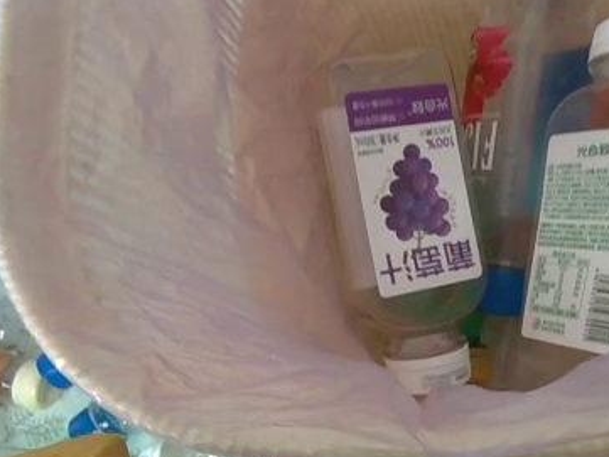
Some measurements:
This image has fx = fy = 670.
Calculate the distance from pixel [294, 36] to pixel [547, 439].
[A] 9.4in [B] 19.3in [C] 39.6in
Answer: A
Calculate the distance from pixel [326, 134] to pixel [466, 159].
[A] 3.9in [B] 2.7in
Answer: B
Calculate the distance from pixel [237, 301] to pixel [258, 112].
[A] 1.0in [B] 7.1in [C] 3.7in [D] 1.9in
Answer: C
i need the depth for pixel [474, 456]
[A] 4.1in [B] 1.0in [C] 1.6in [D] 2.6in
Answer: A
From the camera, how far is pixel [466, 159]?
[A] 8.7in [B] 24.2in [C] 17.2in [D] 12.2in
Answer: D
Compute the depth of pixel [258, 112] in camera coordinates.
[A] 4.9in [B] 10.4in
Answer: B
Depth to pixel [547, 439], please.
[A] 12.9in [B] 8.8in [C] 6.0in [D] 4.1in
Answer: D
